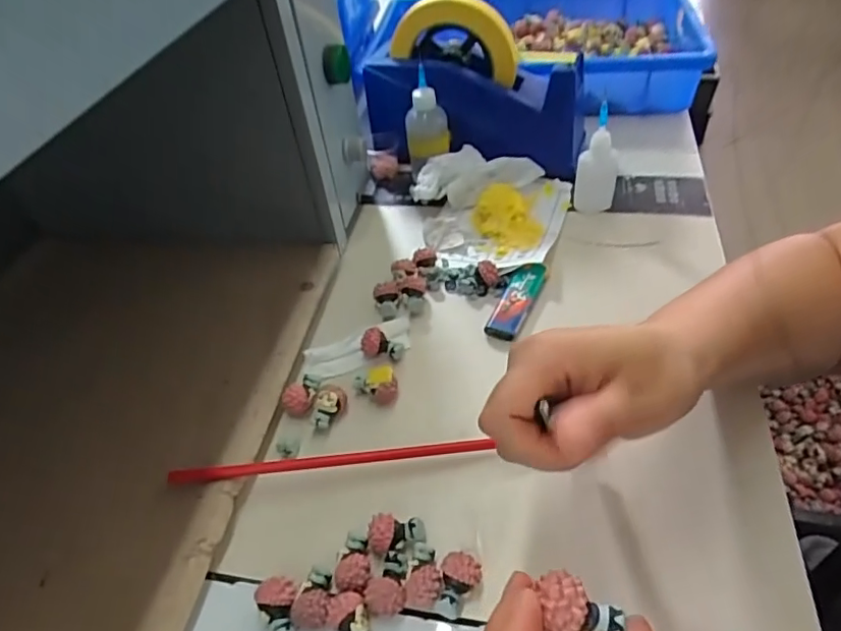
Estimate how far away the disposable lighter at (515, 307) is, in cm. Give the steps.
Endpoints: (535, 263), (498, 339)
Physical span: about 6.2 cm
Span in the image = sqrt((535 - 498)^2 + (339 - 263)^2) = 85 px
Focal length: about 570 px
Distance = focal length * physical span / span in the image = 570 * 6.2 / 85 = 41.6 cm
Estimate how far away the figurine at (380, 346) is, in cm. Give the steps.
Endpoints: (360, 347), (405, 347)
Physical span: about 3.1 cm
Span in the image = 405 - 360 = 45 px
Distance = focal length * physical span / span in the image = 570 * 3.1 / 45 = 39.3 cm
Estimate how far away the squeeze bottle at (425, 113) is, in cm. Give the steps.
Endpoints: (421, 63), (414, 176)
Physical span: about 10.2 cm
Span in the image = sqrt((421 - 414)^2 + (176 - 63)^2) = 113 px
Distance = focal length * physical span / span in the image = 570 * 10.2 / 113 = 51.5 cm
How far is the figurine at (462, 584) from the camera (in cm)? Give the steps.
Endpoints: (459, 550), (454, 619)
Physical span: about 3.4 cm
Span in the image = sqrt((459 - 454)^2 + (619 - 550)^2) = 69 px
Distance = focal length * physical span / span in the image = 570 * 3.4 / 69 = 28.1 cm
